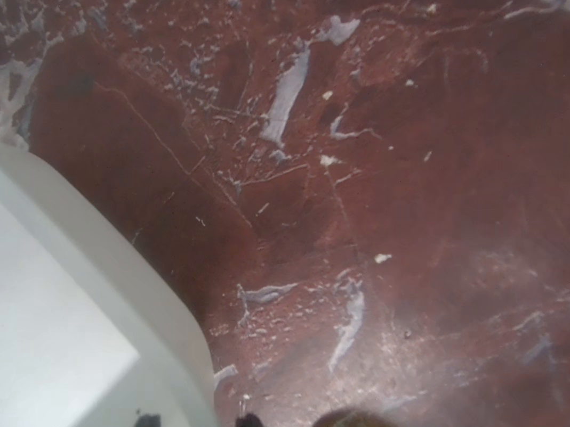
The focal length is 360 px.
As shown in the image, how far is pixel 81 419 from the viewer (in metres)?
0.136

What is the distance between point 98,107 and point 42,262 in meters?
0.064

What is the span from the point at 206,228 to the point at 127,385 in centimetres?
7.1

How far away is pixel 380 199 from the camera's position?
0.147m

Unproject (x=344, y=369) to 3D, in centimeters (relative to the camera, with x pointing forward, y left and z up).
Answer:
(15.1, -2.2, -5.8)

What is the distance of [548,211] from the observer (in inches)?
6.05

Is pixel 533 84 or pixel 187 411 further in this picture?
pixel 533 84

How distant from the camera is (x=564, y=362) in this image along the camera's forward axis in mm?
158

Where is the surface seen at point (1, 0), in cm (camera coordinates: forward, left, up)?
(12.6, 11.4, 8.2)

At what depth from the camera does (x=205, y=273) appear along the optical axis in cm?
14.2

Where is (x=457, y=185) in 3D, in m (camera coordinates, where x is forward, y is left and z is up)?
(0.150, -0.059, 0.009)

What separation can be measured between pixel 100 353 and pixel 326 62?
5.51 inches

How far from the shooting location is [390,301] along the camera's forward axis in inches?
5.92

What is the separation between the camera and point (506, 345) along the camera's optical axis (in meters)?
0.156

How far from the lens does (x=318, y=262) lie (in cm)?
14.6

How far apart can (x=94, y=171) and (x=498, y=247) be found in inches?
6.13

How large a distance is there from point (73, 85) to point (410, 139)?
0.131 m

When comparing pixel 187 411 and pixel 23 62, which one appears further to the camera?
pixel 23 62

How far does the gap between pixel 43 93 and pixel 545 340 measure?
21.1cm

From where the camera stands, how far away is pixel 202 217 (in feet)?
0.460

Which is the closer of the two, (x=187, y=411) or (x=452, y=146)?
(x=187, y=411)
